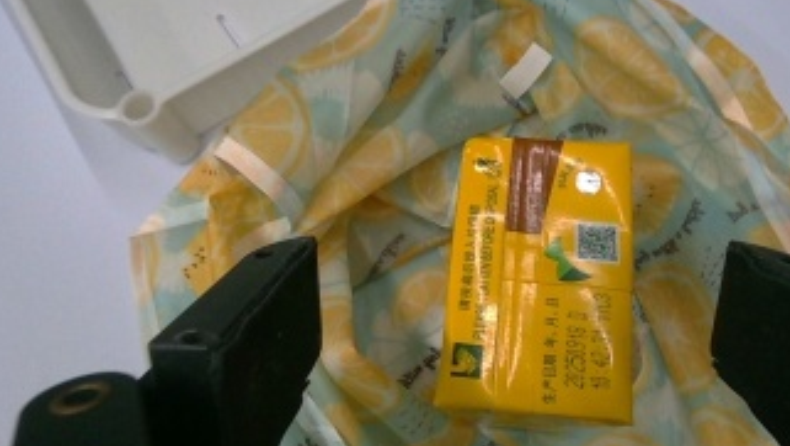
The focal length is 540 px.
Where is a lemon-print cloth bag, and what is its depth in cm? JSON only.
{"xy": [707, 92], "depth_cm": 21.7}
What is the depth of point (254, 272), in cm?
8.2
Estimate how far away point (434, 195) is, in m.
0.215
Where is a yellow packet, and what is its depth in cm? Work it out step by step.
Pixel: (542, 289)
Opposite edges: (532, 414), (554, 141)
Size in pixels = √((554 − 532)² + (414 − 141)²) = 274 px
Actual size ≈ 6.2 cm
Distance from the camera = focal length × actual size / size in pixels = 540 × 6.2 / 274 = 12.2 cm
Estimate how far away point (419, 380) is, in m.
0.210
